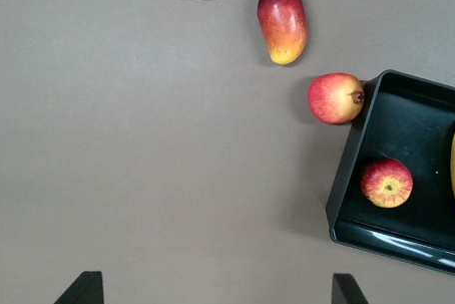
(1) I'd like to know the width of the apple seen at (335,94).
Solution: 7.7 centimeters
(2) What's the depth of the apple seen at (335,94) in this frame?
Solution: 53.3 centimeters
